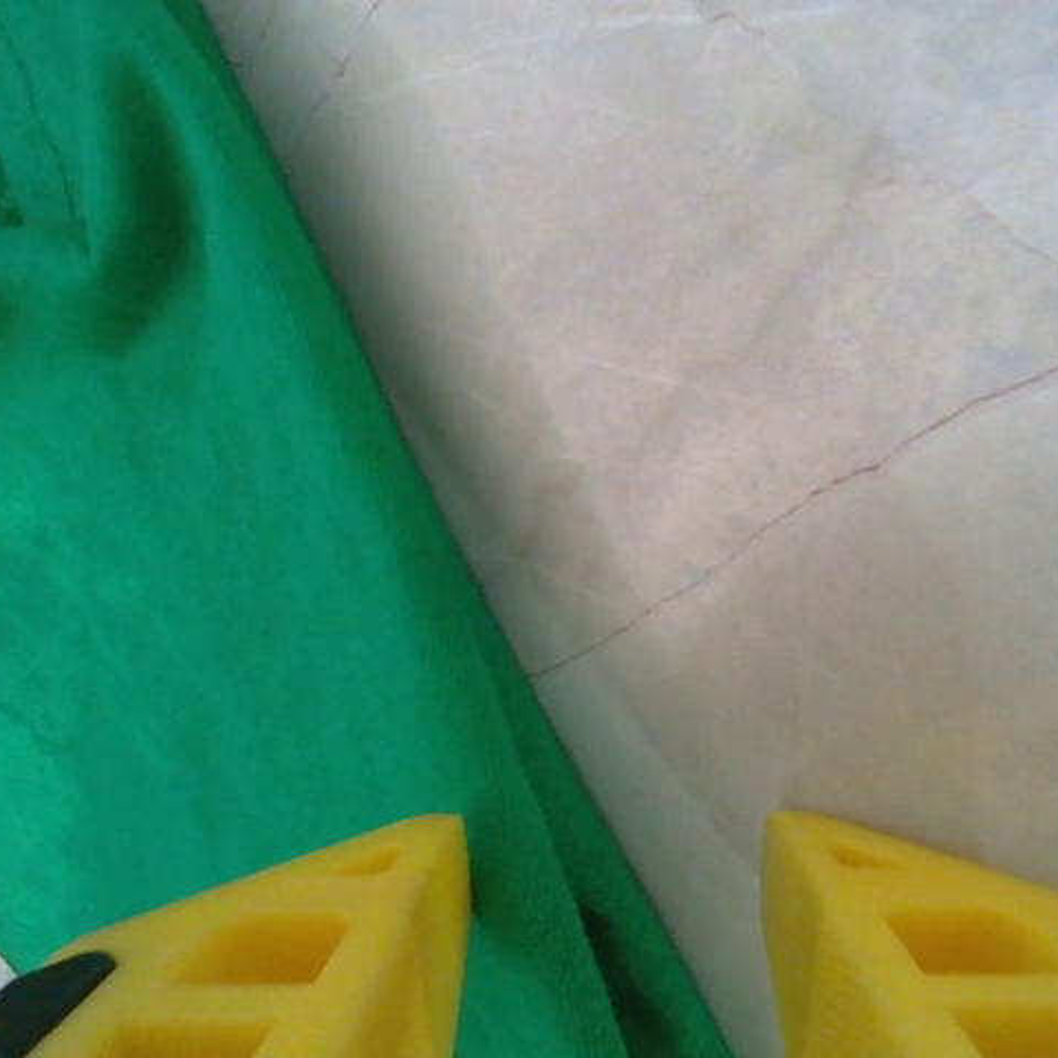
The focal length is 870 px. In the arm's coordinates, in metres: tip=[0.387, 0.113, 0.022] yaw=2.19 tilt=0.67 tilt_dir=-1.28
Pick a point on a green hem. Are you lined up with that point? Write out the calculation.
Green hem: at (168, 552)
Where the gripper would land if it went straight down: (663, 815)
Gap right in the image ≈ -0.092 m
Gap up in the image ≈ 0.019 m
Image right, in the arm's axes = (cos(yaw), sin(yaw)) = (cos(2.19), sin(2.19)) = (-0.580, 0.814)
Image up, in the arm's axes = (-sin(yaw), cos(yaw)) = (-0.814, -0.580)
Move = gap right × image right + gap up × image up = -0.092 × (-0.580, 0.814) + 0.019 × (-0.814, -0.580) = (0.038, -0.086) m
Target = tip + move = (0.387, 0.113) + (0.038, -0.086) = (0.425, 0.027) m
Distance to move = √(0.038² + (-0.086)²) = 0.094 m
Lined up (within 0.02 m)? 0.094 ≥ 0.02, so no
